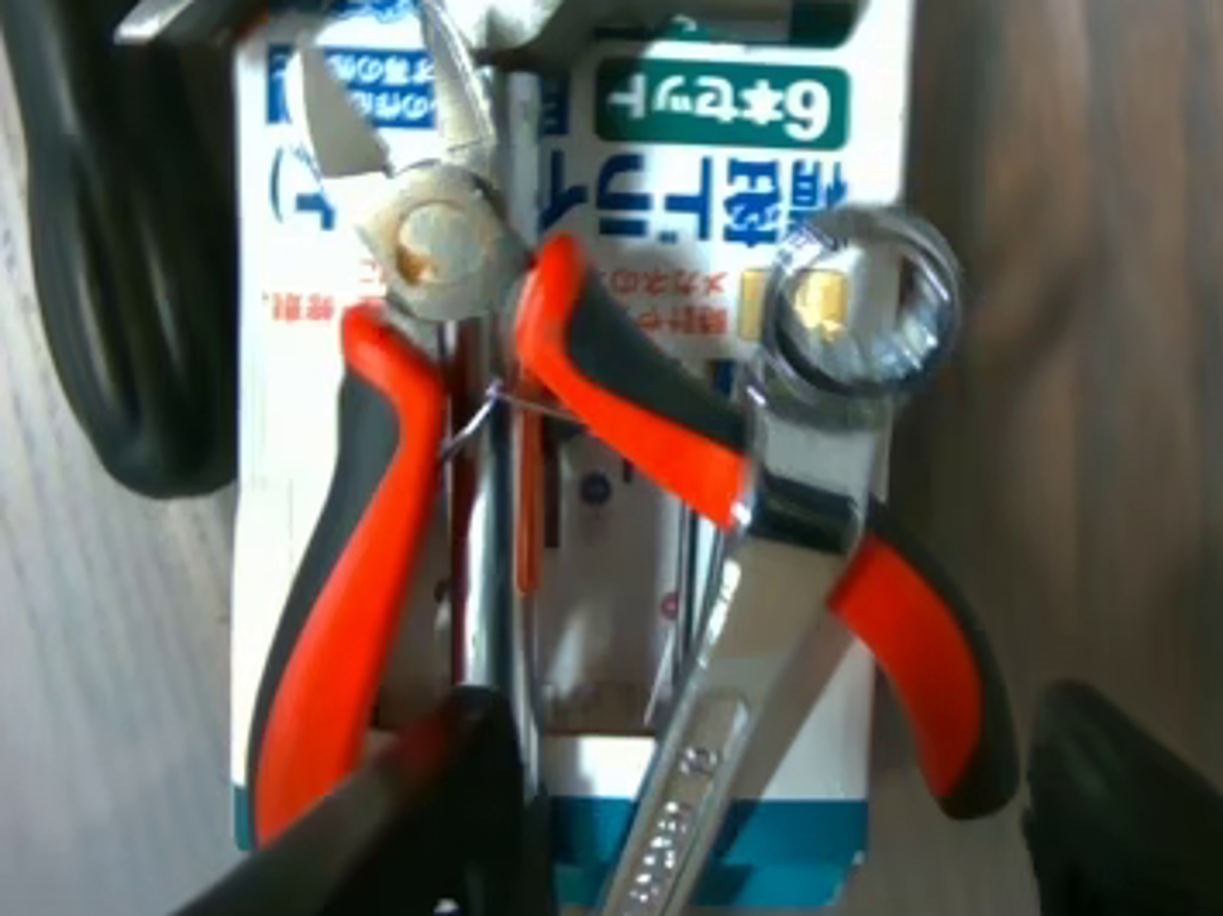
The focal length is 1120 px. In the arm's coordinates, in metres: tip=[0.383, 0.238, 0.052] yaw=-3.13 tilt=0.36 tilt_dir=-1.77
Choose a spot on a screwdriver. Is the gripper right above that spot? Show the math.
Screwdriver: at (132, 208)
Spot straight below the gripper: (738, 684)
Offset right in the image ~ -0.069 m
Offset up in the image ~ 0.050 m
Image right, in the arm's axes = (cos(yaw), sin(yaw)) = (cos(-3.13), sin(-3.13)) = (-1.000, -0.012)
Image up, in the arm's axes = (-sin(yaw), cos(yaw)) = (0.012, -1.000)
Move = offset right * image right + offset up * image up = -0.069 * (-1.000, -0.012) + 0.050 * (0.012, -1.000) = (0.070, -0.049) m
Target = tip + move = (0.383, 0.238) + (0.070, -0.049) = (0.453, 0.189) m
Length of the move = sqrt(0.070**2 + (-0.049)**2) = 0.085 m
Lined up (within 0.02 m)? 0.085 >= 0.02, so no
